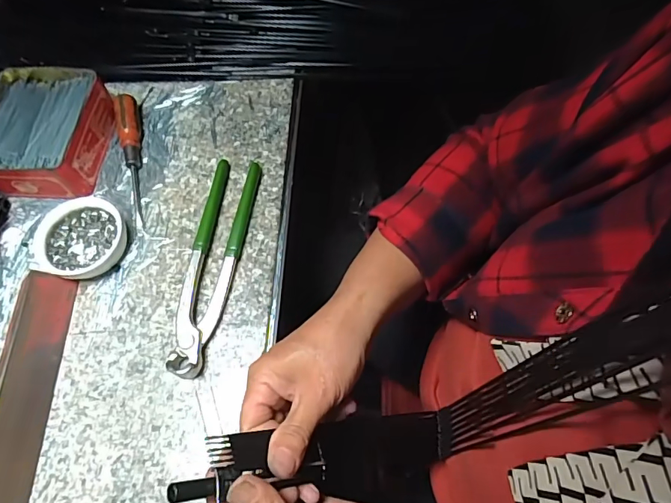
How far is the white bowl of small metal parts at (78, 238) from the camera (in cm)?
39.2
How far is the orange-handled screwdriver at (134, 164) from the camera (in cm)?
42.5
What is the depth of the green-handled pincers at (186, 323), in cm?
38.4
